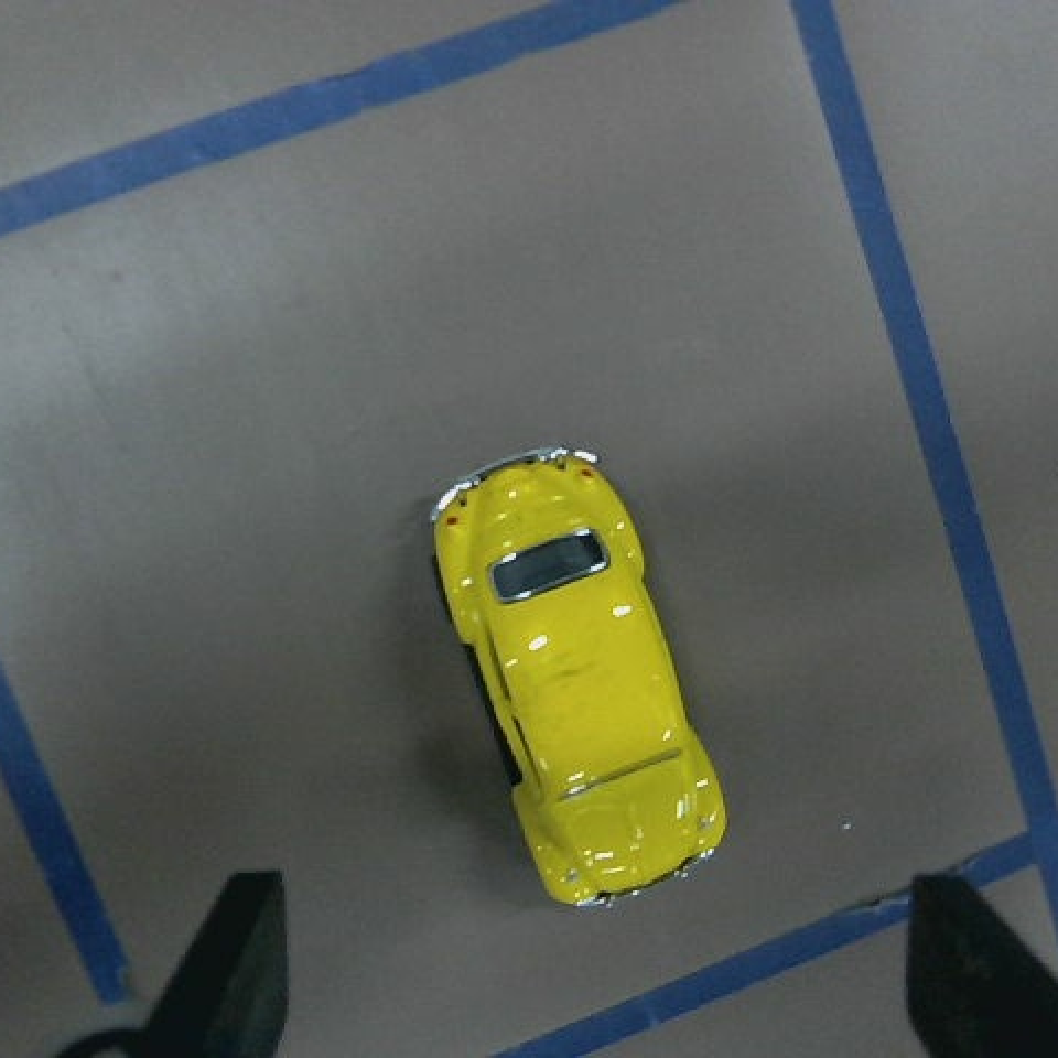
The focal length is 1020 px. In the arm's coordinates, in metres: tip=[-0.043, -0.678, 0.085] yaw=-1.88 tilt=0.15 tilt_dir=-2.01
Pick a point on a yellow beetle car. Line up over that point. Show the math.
Yellow beetle car: pixel (618, 799)
Where the gripper would land: (525, 764)
Gap right in the picture ≈ 0.020 m
Gap up in the picture ≈ -0.008 m
Picture right, in the arm's axes = (cos(yaw), sin(yaw)) = (cos(-1.88), sin(-1.88)) = (-0.304, -0.953)
Picture up, in the arm's axes = (-sin(yaw), cos(yaw)) = (0.953, -0.304)
Move = gap right * picture right + gap up * picture up = 0.020 * (-0.304, -0.953) + (-0.008) * (0.953, -0.304) = (-0.014, -0.017) m
Goal = tip + move = (-0.043, -0.678) + (-0.014, -0.017) = (-0.057, -0.695) m
Distance to move = sqrt((-0.014)^2 + (-0.017)^2) = 0.022 m
Lined up to begin with (within 0.02 m)? 0.022 >= 0.02, so no
